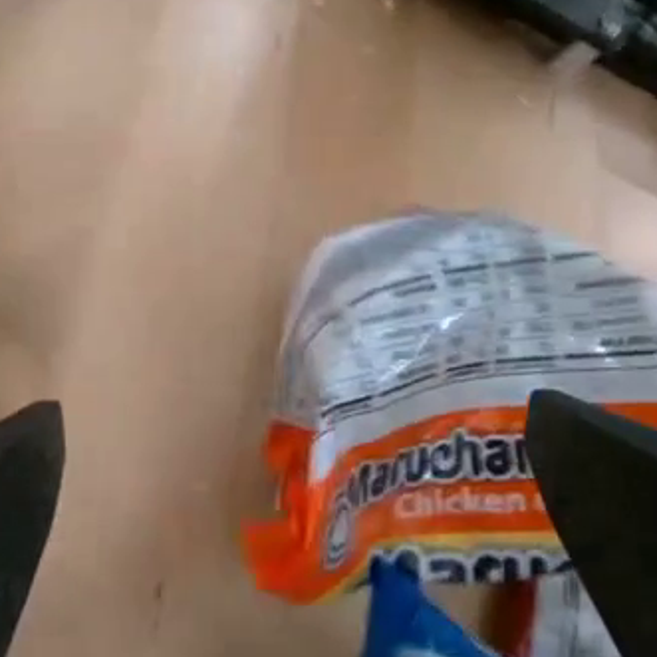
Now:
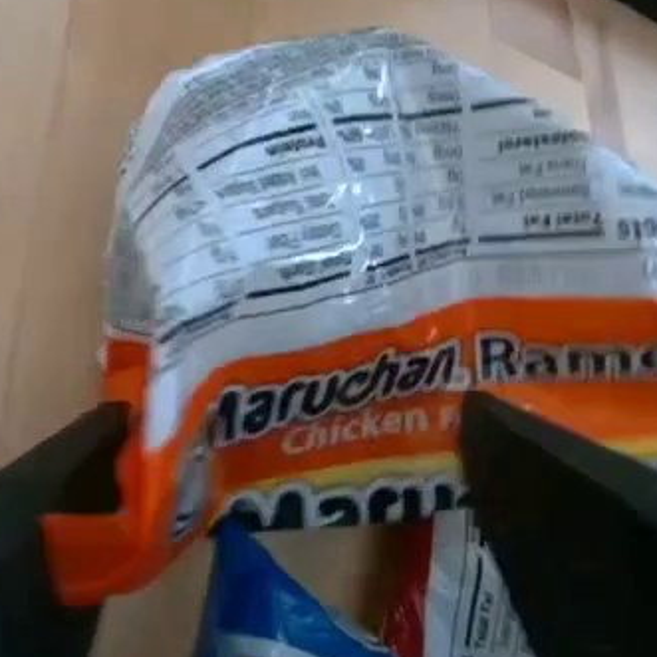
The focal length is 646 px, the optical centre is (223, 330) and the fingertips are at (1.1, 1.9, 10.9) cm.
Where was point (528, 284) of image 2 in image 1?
[606, 391]
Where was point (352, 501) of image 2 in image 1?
[459, 563]
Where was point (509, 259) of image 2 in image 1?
[589, 371]
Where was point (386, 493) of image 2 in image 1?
[489, 559]
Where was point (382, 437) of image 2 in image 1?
[483, 513]
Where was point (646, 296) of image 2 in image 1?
out of view
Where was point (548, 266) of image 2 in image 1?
[622, 377]
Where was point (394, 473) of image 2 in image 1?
[495, 544]
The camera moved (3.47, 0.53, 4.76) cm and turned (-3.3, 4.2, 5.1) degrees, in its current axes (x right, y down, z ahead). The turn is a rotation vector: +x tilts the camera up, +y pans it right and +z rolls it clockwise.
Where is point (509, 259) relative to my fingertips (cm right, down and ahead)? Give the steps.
Same point in image 1: (589, 371)
Lens distortion: too large to triangulate
Depth ≈ 12.1 cm
Right of the camera = (x - centre x) × depth / focal length = (509 - 223) × 12.1 / 646 = 5.4 cm
Down from the camera = (y - centre y) × depth / focal length = (259 - 330) × 12.1 / 646 = -1.3 cm
From the fingertips = (right, down, depth) - fingertips = (5.4, -1.3, 12.1) - (1.1, 1.9, 10.9) = (4.3, -3.2, 1.2) cm
Between the fingers? no
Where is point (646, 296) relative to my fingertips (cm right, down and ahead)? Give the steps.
Same point in image 1: out of view, so can't triangulate
Depth ≈ 11.8 cm
Right of the camera = (x - centre x) × depth / focal length = (646 - 223) × 11.8 / 646 = 7.7 cm
Down from the camera = (y - centre y) × depth / focal length = (296 - 330) × 11.8 / 646 = -0.6 cm
From the fingertips = (right, down, depth) - fingertips = (7.7, -0.6, 11.8) - (1.1, 1.9, 10.9) = (6.6, -2.5, 0.9) cm
Between the fingers? no
